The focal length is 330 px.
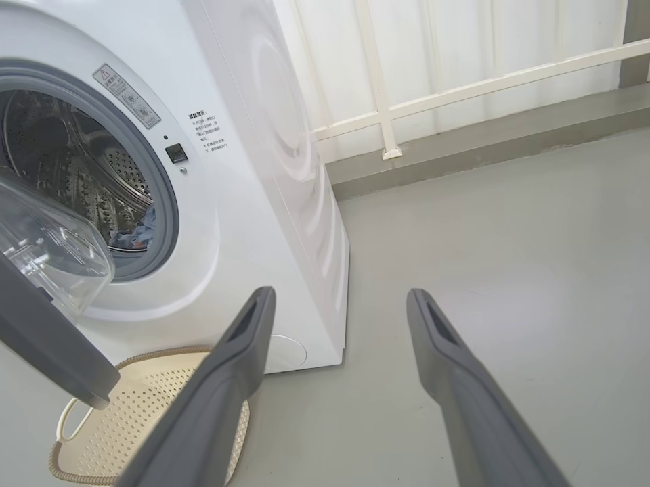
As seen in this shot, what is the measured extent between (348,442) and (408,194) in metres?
0.733

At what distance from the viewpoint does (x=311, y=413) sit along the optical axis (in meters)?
0.522

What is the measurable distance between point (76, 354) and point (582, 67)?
131.4 cm

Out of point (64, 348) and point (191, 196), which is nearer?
point (64, 348)

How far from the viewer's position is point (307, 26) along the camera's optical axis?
941 mm

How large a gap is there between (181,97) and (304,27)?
776mm

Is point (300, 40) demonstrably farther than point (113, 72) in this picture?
Yes

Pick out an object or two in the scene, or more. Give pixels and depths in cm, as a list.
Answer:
- basket (121, 433): 57.1 cm
- washing machine (250, 203): 39.4 cm

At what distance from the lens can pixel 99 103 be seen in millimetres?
357

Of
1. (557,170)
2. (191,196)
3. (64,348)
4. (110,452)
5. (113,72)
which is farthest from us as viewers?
(557,170)

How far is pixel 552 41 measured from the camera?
0.927 m

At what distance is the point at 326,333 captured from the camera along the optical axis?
51.3 centimetres

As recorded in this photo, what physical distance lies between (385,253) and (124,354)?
57.5 cm

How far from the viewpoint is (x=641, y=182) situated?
69.7 cm

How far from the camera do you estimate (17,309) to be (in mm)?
230

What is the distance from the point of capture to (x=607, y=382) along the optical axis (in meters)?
0.407

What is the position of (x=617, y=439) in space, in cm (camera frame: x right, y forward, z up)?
(33.1, 35.4, -22.3)

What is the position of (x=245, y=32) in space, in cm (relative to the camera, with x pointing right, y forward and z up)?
(-10.0, 41.2, 26.6)
